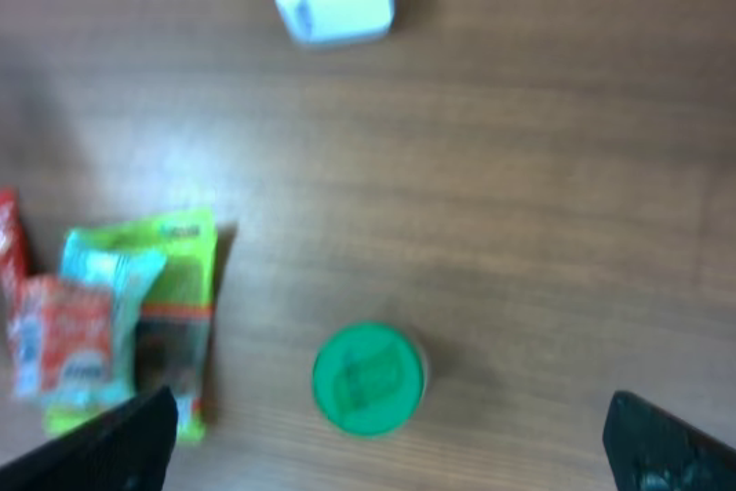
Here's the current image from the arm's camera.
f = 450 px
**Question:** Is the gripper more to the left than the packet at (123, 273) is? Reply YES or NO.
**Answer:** NO.

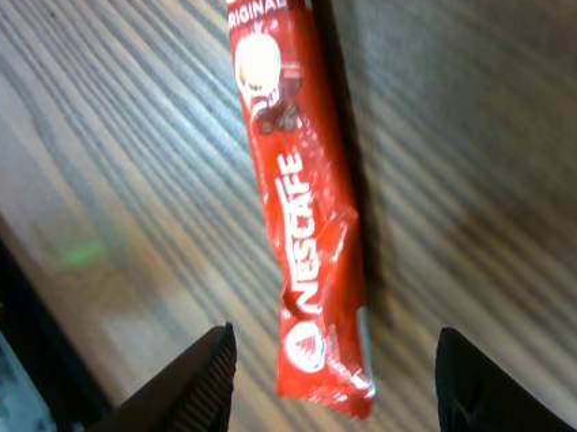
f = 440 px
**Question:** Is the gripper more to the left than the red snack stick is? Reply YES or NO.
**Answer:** NO.

